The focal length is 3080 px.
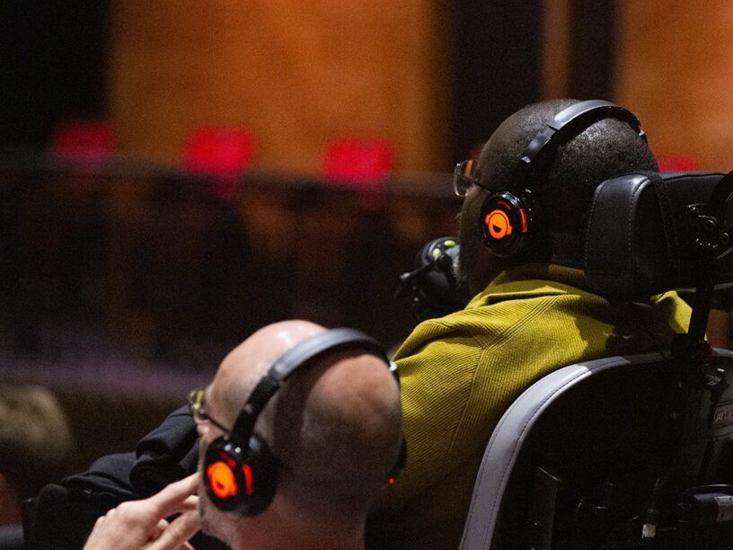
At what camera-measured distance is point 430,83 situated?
1544 cm

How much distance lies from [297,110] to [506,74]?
8.61 feet

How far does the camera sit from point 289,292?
1255cm

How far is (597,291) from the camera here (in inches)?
158

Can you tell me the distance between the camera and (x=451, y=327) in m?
3.91

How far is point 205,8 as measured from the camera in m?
17.7

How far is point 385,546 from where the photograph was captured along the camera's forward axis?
13.0 feet

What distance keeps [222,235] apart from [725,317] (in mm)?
3235

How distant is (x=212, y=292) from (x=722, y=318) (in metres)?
2.82

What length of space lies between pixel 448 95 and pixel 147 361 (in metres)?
2.97

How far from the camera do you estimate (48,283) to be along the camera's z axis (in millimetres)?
13669

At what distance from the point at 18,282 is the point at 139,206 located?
678mm

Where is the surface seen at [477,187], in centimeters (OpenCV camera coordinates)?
(15, -12, 423)

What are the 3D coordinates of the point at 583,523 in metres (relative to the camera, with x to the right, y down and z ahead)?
(0.27, 0.31, 3.83)

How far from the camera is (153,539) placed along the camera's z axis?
124 inches

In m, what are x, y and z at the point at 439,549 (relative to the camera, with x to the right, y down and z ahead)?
(0.09, 0.35, 3.92)

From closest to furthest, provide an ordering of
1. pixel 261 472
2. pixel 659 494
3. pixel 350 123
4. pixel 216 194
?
pixel 261 472, pixel 659 494, pixel 216 194, pixel 350 123

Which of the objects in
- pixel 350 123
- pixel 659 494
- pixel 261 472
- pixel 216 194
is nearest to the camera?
pixel 261 472

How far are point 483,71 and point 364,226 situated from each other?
2.11 metres

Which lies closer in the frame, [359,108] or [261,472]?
[261,472]

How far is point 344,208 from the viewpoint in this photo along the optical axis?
13186mm

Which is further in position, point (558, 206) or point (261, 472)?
point (558, 206)

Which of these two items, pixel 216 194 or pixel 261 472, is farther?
pixel 216 194
